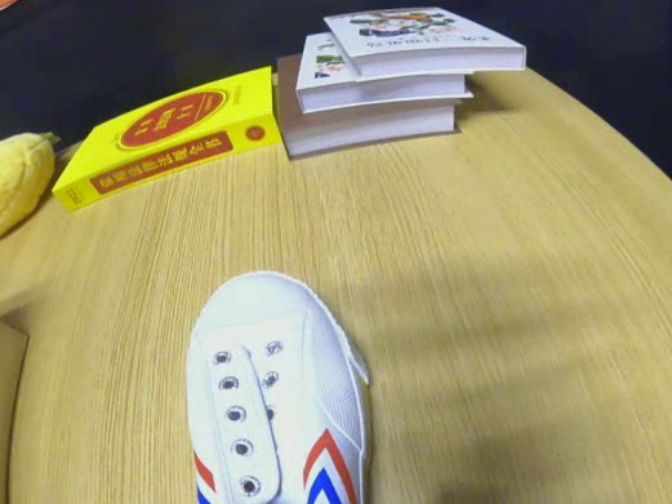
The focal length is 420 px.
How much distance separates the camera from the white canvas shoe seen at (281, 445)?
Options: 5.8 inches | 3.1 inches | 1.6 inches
5.8 inches
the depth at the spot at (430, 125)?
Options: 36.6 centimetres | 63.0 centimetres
36.6 centimetres
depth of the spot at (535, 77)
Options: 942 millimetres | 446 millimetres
446 millimetres
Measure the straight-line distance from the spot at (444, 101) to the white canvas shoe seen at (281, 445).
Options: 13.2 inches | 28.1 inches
13.2 inches
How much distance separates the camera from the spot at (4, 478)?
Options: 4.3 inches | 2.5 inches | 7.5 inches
7.5 inches
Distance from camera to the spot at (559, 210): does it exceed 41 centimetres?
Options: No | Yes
No
